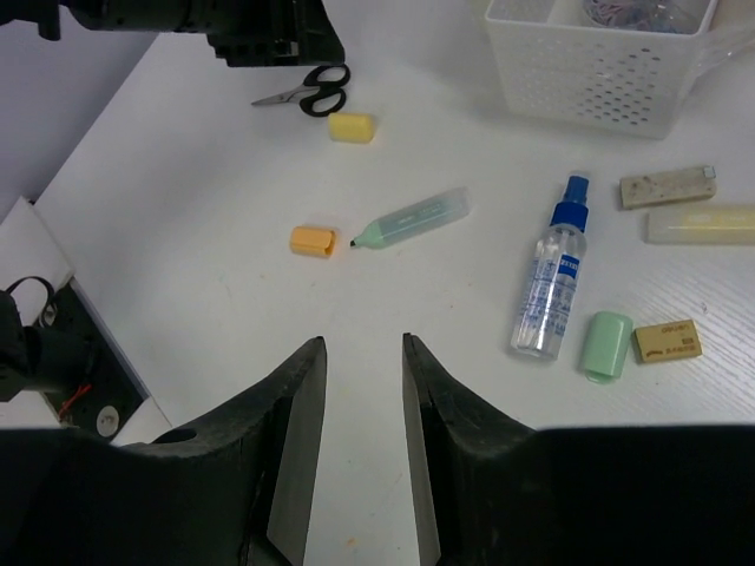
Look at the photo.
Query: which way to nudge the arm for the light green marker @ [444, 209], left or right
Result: right
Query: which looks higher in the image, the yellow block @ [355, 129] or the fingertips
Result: the yellow block @ [355, 129]
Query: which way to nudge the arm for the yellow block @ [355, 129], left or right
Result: left
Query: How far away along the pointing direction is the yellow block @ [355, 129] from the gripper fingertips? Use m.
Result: 0.290 m
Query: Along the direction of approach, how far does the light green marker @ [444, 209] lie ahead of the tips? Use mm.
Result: 200 mm
